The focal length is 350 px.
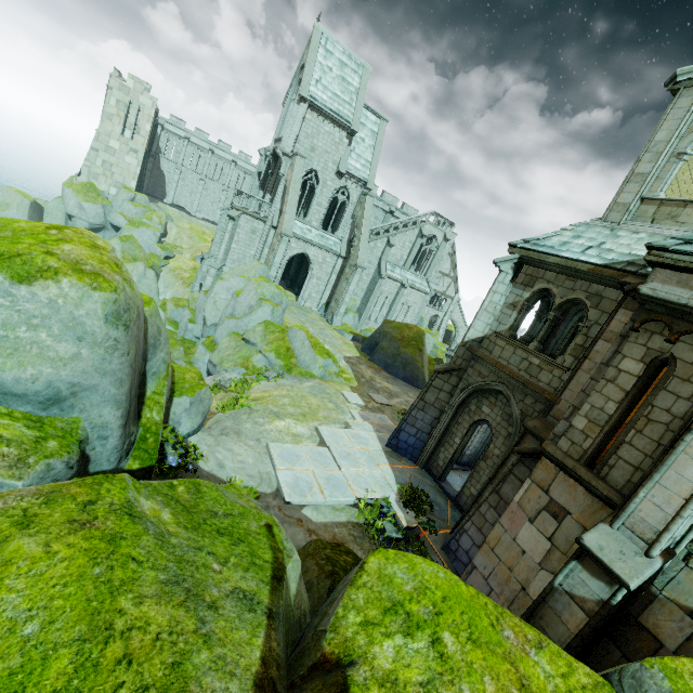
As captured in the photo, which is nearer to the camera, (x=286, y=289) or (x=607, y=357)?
(x=607, y=357)

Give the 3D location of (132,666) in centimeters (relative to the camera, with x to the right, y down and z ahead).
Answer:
(-102, 153, 166)

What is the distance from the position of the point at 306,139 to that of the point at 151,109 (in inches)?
1041

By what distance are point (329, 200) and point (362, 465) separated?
85.3 ft

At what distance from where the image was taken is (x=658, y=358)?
244 inches

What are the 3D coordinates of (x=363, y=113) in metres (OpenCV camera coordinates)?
(1.51, -20.97, 31.14)

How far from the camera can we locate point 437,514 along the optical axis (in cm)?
1081

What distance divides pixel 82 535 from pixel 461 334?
5201cm

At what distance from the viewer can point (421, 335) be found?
1046 inches

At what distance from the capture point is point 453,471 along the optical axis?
45.6 ft

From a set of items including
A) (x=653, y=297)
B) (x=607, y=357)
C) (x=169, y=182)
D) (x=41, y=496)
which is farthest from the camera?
(x=169, y=182)

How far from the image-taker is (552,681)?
8.70 feet

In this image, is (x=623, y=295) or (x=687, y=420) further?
(x=623, y=295)

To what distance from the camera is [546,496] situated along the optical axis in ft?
23.5

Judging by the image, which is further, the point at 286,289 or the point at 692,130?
the point at 286,289

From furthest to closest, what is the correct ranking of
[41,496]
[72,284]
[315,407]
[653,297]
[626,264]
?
[315,407], [626,264], [653,297], [72,284], [41,496]

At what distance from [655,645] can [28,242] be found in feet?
33.8

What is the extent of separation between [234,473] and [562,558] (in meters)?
7.44

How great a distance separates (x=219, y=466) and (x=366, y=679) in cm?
731

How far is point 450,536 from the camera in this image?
9266mm

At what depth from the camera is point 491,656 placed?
252 centimetres

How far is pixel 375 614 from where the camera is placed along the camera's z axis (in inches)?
106

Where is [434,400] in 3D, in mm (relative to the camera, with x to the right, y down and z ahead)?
(3223, 1958, 12656)
